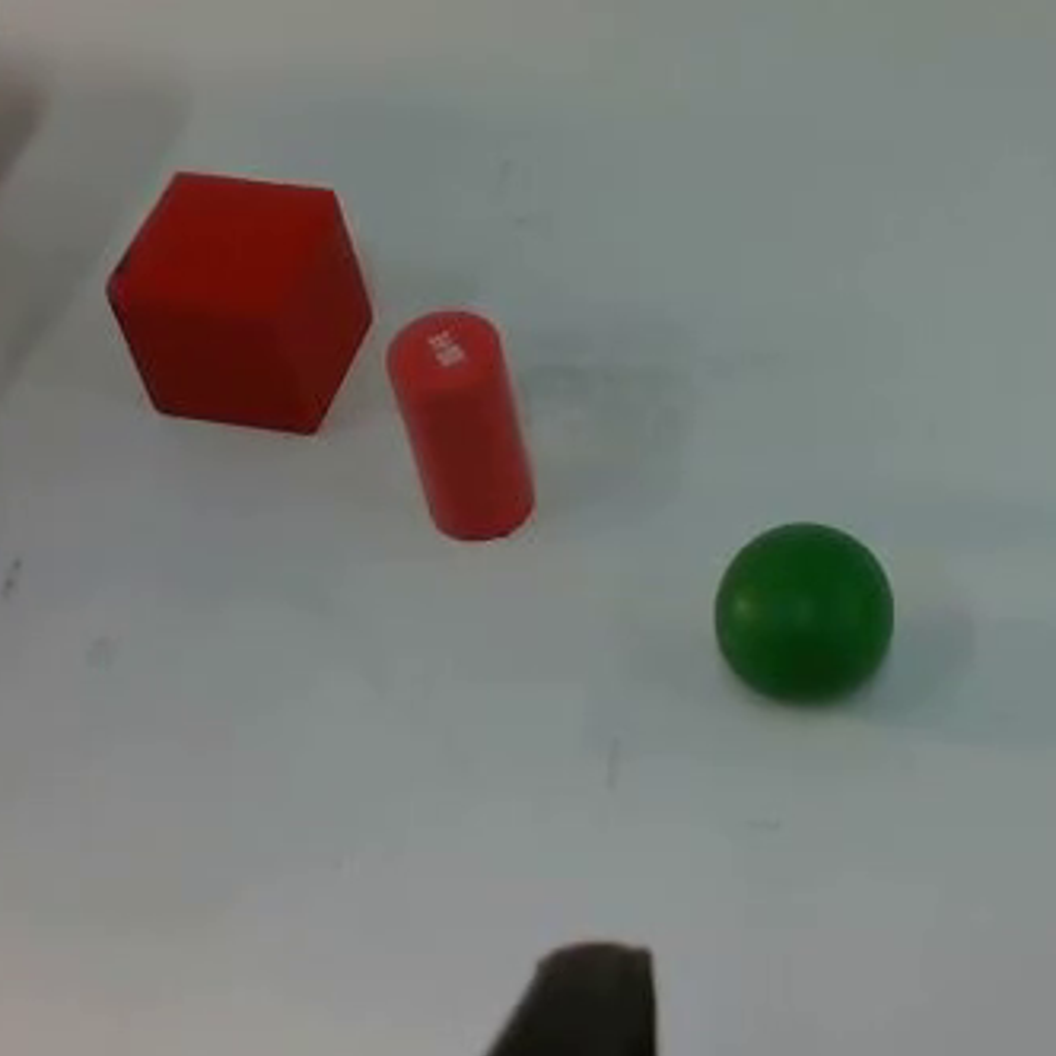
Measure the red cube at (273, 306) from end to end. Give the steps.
Actual size ≈ 7.6 cm
Opposite edges: (109, 286), (371, 318)
Apparent size = √((371 − 109)² + (318 − 286)²) = 264 px
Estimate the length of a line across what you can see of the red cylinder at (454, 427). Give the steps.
Actual size ≈ 2.7 cm
Opposite edges: (411, 438), (516, 412)
Apparent size = √((516 − 411)² + (438 − 412)²) = 108 px
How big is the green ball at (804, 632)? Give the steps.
Actual size ≈ 4.2 cm
Opposite edges: (804, 526), (804, 701)
Apparent size = 701 − 526 = 175 px
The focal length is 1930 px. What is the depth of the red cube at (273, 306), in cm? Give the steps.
Depth = focal length × actual size ÷ apparent size = 1930 × 7.6 ÷ 264 = 55.6 cm
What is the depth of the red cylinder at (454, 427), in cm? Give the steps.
Depth = focal length × actual size ÷ apparent size = 1930 × 2.7 ÷ 108 = 48.2 cm
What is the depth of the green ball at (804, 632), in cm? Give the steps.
Depth = focal length × actual size ÷ apparent size = 1930 × 4.2 ÷ 175 = 46.3 cm
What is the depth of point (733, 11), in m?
0.673
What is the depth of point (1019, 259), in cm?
58.2
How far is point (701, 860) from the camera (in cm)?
45.0
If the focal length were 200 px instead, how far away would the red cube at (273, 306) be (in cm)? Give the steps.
Depth = focal length × actual size ÷ apparent size = 200 × 7.6 ÷ 264 = 5.8 cm
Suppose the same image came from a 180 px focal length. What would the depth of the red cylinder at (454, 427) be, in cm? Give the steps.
Depth = focal length × actual size ÷ apparent size = 180 × 2.7 ÷ 108 = 4.5 cm
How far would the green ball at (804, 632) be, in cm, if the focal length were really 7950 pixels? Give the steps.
Depth = focal length × actual size ÷ apparent size = 7950 × 4.2 ÷ 175 = 190.8 cm
